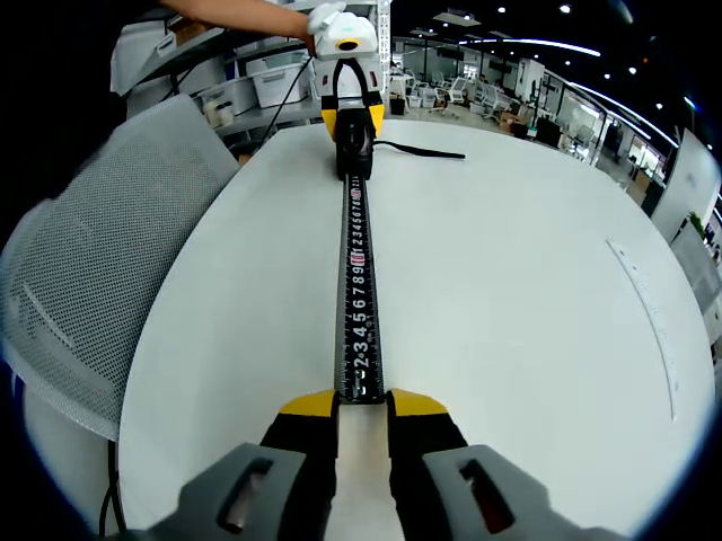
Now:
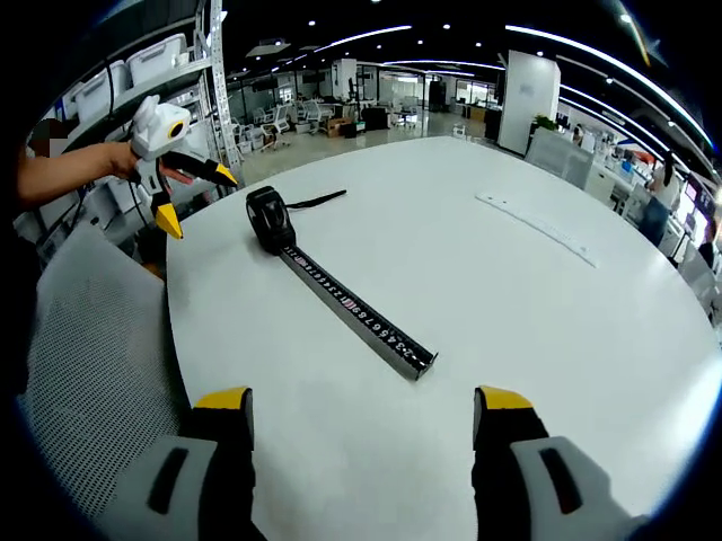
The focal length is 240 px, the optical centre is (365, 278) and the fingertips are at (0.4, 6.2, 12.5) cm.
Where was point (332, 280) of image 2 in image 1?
[366, 226]
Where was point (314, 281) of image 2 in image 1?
[348, 217]
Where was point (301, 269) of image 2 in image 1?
[348, 202]
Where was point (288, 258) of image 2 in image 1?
[346, 186]
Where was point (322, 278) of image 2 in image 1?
[358, 219]
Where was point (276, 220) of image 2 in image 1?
[351, 140]
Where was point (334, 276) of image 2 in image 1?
[370, 224]
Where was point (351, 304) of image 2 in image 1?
[359, 261]
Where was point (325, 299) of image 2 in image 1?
[344, 242]
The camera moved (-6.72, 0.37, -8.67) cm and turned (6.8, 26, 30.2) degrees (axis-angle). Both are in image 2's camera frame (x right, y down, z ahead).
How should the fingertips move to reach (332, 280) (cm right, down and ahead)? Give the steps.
Same point in image 1: (366, 226)
Lens distortion: small
With the camera's turn undone = (366, 226) rotated by (-6.8, -26, -30.2) degrees = (232, 288)
Shift in x = 232 - 332 = -100 px
Pixels from centre = 232 - 365 = -133 px
Depth = (focal length · move right - pixels from centre · move ahead) / shift = (240 · (-6.72) - (-133) · (-8.67)) / (-100) = (-1612.8 - 1153.11) / (-100) = -2765.91 / (-100) = 27.7 cm
Right of the camera = (x - centre x) · depth / focal length = (332 - 365) · 27.7 / 240 = -3.8 cm
Down from the camera = (y - centre y) · depth / focal length = (280 - 278) · 27.7 / 240 = 0.2 cm
Offset = (right, down, depth) - fingertips = (-3.8, 0.2, 27.7) - (0.4, 6.2, 12.5) = (-4.2, -6.0, 15.2) cm
Between the fingers? no
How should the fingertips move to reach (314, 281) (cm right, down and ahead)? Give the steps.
Same point in image 1: (348, 217)
Lens distortion: small
With the camera's turn undone = (348, 217) rotated by (-6.8, -26, -30.2) degrees = (206, 289)
Shift in x = 206 - 314 = -108 px
Pixels from centre = 206 - 365 = -159 px
Depth = (focal length · move right - pixels from centre · move ahead) / shift = (240 · (-6.72) - (-159) · (-8.67)) / (-108) = (-1612.8 - 1378.53) / (-108) = -2991.33 / (-108) = 27.7 cm
Right of the camera = (x - centre x) · depth / focal length = (314 - 365) · 27.7 / 240 = -5.9 cm
Down from the camera = (y - centre y) · depth / focal length = (281 - 278) · 27.7 / 240 = 0.3 cm
Offset = (right, down, depth) - fingertips = (-5.9, 0.3, 27.7) - (0.4, 6.2, 12.5) = (-6.3, -5.9, 15.2) cm
Between the fingers? no
